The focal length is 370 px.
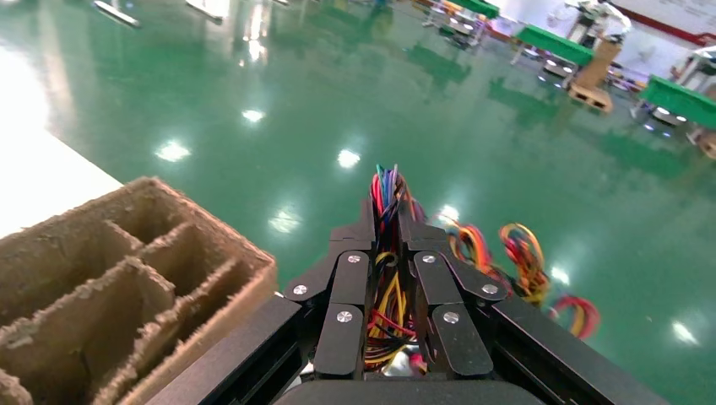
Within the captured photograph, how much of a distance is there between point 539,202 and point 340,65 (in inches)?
91.94

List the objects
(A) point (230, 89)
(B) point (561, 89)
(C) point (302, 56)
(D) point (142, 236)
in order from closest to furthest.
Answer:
(D) point (142, 236) < (A) point (230, 89) < (C) point (302, 56) < (B) point (561, 89)

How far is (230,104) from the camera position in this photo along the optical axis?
2.694m

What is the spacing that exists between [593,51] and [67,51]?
5.881 m

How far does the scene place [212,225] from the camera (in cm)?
53.1

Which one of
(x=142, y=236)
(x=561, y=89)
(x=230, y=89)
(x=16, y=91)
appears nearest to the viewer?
(x=142, y=236)

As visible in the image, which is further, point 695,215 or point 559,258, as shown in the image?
point 695,215

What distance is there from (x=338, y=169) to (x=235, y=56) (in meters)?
1.708

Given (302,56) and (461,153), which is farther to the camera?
(302,56)

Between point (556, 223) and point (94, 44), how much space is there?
3.731m

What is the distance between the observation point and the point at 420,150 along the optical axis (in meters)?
2.880

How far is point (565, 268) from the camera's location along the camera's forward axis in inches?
86.53

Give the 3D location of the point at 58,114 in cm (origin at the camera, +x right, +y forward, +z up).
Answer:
(-175.5, 211.7, 53.6)

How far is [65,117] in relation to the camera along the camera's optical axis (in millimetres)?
2115

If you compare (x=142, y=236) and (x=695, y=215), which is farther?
(x=695, y=215)

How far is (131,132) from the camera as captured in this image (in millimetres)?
2167

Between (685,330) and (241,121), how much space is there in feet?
9.781

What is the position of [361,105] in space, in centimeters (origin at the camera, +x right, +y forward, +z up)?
(1.0, 321.0, 88.5)

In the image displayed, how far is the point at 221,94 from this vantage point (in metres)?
2.770

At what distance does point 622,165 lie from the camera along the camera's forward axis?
3.470m

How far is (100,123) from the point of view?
2156mm

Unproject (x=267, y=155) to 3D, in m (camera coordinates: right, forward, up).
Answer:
(-0.595, 2.345, 0.324)

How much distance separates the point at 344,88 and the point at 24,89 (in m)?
2.262
